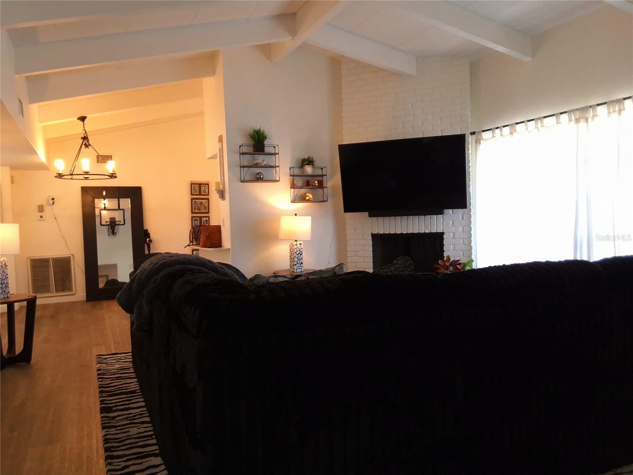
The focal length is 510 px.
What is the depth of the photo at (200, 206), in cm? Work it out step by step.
Edge pixels: (190, 205), (209, 205)
True size ≈ 30.9 cm
Size in pixels = 209 - 190 = 19 px
Distance from the camera = focal length × true size / size in pixels = 510 × 30.9 / 19 = 829.4 cm
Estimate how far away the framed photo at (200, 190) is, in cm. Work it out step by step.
Edge pixels: (190, 189), (209, 189)
True size ≈ 33.7 cm
Size in pixels = 209 - 190 = 19 px
Distance from the camera = focal length × true size / size in pixels = 510 × 33.7 / 19 = 904.6 cm
